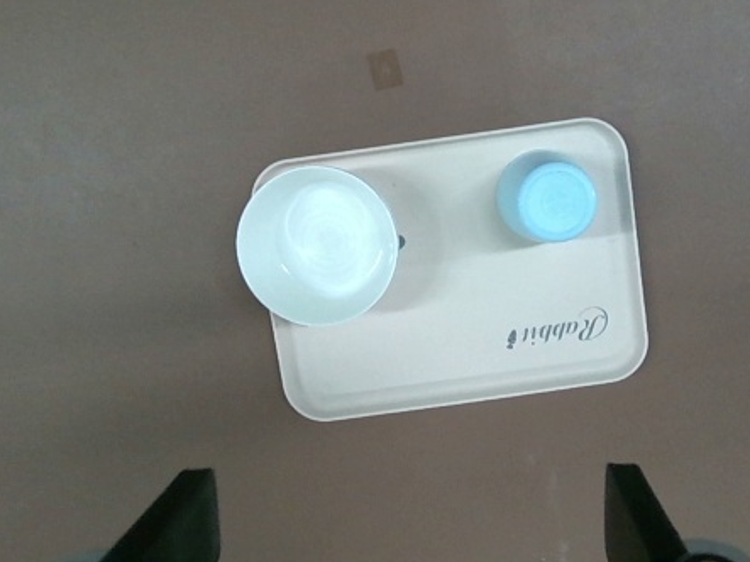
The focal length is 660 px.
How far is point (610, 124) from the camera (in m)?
0.54
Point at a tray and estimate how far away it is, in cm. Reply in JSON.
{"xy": [468, 359], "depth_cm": 55.2}
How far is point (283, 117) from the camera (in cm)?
52.9
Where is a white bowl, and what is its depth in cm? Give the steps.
Location: (315, 246)
Endpoints: (261, 189), (374, 303)
Size in the image = √((374 − 261)² + (303 − 189)²) = 161 px
Real size ≈ 12.1 cm
Depth = focal length × real size / size in the image = 660 × 12.1 / 161 = 49.6 cm
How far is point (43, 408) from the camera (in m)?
0.55
